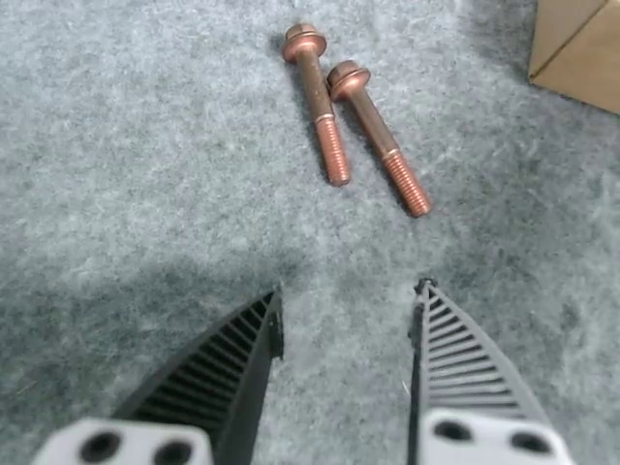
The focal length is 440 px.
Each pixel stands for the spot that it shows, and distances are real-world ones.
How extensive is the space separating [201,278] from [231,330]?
62mm

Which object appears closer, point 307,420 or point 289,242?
point 307,420

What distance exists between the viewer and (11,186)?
169 millimetres

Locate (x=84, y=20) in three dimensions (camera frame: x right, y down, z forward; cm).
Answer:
(-10.3, -9.7, 20.0)

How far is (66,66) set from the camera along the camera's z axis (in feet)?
0.63

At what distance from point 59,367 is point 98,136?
3.61 inches

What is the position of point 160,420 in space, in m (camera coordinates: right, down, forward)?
(-0.027, 0.035, 0.081)

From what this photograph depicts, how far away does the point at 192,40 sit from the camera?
0.20 meters

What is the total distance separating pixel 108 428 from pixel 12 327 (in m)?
0.10

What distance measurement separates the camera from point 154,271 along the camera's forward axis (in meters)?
0.17

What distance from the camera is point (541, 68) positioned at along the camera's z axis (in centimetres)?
21.0

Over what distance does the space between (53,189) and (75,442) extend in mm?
128

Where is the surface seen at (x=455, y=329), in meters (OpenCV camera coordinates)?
(0.035, 0.023, 0.105)

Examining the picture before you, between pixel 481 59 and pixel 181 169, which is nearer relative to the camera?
pixel 181 169

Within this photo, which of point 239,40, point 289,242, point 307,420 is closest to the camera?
point 307,420

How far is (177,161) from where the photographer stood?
18.2cm

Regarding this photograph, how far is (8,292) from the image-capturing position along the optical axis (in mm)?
156

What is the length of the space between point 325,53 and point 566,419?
186 mm

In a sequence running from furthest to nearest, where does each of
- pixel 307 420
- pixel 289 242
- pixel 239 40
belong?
pixel 239 40, pixel 289 242, pixel 307 420

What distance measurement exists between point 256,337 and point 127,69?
0.480 ft

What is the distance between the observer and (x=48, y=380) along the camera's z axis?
0.15m

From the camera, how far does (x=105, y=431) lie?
0.07 metres
